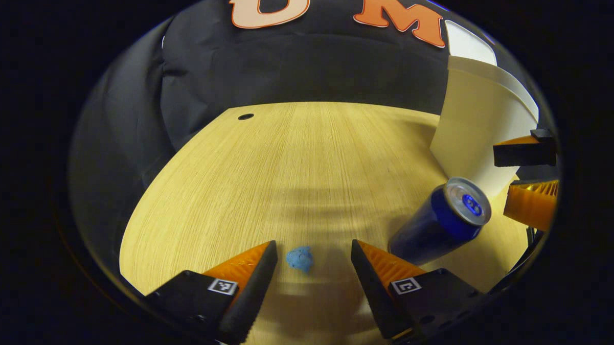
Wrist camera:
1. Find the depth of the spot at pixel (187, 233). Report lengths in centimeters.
17.3 centimeters.
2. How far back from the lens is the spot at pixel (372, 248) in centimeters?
12.0 centimeters.
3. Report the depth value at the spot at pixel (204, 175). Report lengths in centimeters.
27.0 centimeters.
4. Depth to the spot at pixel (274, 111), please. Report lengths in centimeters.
49.5 centimeters.
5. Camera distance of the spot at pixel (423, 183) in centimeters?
25.2 centimeters.
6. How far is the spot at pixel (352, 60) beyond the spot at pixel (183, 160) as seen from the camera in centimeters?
10.2 centimeters.
